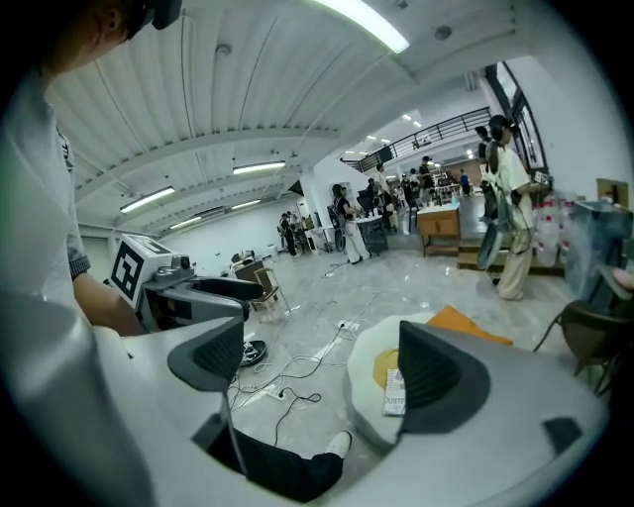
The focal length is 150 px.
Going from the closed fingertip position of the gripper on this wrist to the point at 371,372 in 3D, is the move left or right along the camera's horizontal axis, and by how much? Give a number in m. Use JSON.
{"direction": "right", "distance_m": 0.308}

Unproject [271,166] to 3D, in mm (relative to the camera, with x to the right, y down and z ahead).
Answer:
(-1047, -1832, 3007)

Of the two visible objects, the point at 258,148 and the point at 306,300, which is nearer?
the point at 306,300

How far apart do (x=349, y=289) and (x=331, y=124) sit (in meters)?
3.08

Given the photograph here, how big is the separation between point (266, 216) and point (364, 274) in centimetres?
380.5

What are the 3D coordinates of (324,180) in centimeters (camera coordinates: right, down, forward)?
(17.3, -214.8, 445.5)

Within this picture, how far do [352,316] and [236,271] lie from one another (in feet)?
5.71

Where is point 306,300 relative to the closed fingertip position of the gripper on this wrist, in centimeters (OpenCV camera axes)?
(-17.6, 71.3, 203.5)

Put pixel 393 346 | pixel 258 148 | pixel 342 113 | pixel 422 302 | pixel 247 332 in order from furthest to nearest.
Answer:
pixel 258 148, pixel 342 113, pixel 247 332, pixel 422 302, pixel 393 346

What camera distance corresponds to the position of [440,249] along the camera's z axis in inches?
77.74

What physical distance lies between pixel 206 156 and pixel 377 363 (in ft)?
11.85

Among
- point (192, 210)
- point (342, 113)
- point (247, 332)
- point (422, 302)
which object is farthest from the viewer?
point (192, 210)

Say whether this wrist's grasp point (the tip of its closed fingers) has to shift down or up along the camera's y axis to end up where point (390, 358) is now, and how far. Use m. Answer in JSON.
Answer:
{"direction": "down", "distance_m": 0.597}

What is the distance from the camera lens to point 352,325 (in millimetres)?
1373

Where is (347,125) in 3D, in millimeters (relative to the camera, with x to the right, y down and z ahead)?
(589, -2580, 2562)

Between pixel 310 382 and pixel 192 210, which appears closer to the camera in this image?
pixel 310 382

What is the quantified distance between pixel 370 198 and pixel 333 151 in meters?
1.59

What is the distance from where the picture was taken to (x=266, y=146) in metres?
2.62

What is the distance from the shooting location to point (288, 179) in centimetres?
459.1

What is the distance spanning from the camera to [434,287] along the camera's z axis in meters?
1.42

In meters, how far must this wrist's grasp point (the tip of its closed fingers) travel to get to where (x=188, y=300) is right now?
0.11

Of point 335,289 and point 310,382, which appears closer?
point 310,382

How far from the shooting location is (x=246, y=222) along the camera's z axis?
4.50m

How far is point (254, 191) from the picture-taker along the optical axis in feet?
14.59

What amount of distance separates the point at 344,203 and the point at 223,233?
3861 millimetres

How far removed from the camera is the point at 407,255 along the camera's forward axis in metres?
2.44

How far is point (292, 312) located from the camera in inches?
76.24
